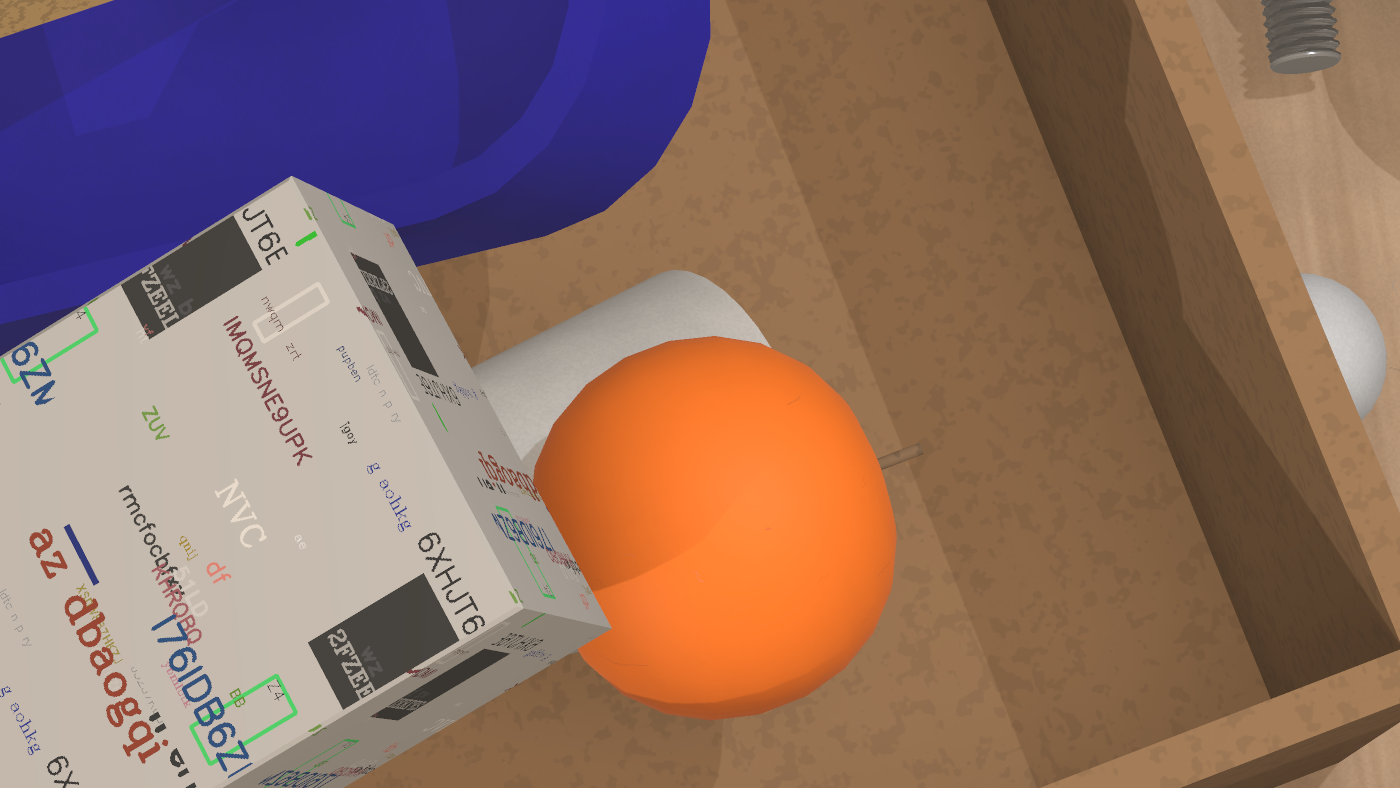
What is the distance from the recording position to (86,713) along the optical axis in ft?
2.592

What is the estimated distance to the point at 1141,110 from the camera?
2.895 feet

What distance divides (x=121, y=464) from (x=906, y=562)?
0.836 feet

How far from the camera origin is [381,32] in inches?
35.54

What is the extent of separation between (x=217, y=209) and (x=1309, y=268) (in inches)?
10.25

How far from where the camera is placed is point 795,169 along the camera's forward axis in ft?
3.323

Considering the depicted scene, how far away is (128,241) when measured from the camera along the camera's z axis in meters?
0.928

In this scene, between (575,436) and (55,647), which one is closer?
(55,647)

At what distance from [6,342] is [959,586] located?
0.227 metres

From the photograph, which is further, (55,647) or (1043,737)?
(1043,737)

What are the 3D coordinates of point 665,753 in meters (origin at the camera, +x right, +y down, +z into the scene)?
(-0.008, 0.081, 0.988)

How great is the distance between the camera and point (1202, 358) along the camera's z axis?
91.8 centimetres

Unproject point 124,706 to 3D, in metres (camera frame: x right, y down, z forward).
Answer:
(-0.104, 0.056, 0.788)

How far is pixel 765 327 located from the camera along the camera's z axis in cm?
100.6

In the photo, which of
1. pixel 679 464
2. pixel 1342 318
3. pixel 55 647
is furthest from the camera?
pixel 1342 318

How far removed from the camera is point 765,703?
34.18 inches

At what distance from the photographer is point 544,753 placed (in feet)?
3.243

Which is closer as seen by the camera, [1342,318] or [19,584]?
[19,584]

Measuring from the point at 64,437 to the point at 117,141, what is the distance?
147mm

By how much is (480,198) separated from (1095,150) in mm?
170

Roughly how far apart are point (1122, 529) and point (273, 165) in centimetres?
21.9

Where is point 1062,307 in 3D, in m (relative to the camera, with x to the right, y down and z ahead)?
(0.084, -0.020, 1.007)

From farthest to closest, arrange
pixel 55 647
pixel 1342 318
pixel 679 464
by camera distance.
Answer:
pixel 1342 318 > pixel 679 464 > pixel 55 647
